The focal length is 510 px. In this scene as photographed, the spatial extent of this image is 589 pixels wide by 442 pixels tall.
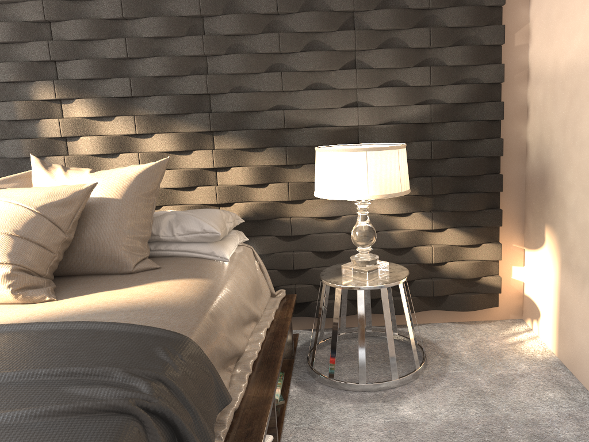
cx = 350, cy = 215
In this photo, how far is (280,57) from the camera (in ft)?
8.93

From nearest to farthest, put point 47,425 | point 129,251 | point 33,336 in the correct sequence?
point 47,425, point 33,336, point 129,251

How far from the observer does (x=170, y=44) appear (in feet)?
8.81

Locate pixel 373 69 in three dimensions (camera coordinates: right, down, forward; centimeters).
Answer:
(12, -79, 272)

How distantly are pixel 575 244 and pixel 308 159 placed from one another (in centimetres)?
143

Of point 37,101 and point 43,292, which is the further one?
point 37,101

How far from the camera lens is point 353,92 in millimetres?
2767

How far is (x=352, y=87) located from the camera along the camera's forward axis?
8.93 ft

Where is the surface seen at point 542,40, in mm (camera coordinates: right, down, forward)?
(989, -902, 2604)

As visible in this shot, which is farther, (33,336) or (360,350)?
(360,350)

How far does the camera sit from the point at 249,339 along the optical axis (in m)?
2.25

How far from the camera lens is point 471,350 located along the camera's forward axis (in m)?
2.68

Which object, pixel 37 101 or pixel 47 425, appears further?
pixel 37 101

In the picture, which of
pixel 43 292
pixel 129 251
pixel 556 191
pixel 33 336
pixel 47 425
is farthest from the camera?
pixel 556 191

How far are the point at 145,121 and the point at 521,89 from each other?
2.07 m

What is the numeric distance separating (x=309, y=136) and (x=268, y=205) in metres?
0.45

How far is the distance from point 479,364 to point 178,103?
2068 mm

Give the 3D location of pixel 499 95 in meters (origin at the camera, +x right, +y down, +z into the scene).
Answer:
(0.83, -0.66, 2.79)

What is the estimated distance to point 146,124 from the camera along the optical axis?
107 inches

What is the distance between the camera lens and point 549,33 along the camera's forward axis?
2.51 m

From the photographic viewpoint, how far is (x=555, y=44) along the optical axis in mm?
2439

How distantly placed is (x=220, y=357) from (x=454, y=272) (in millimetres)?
1576

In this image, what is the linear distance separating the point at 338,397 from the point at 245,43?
6.09 ft
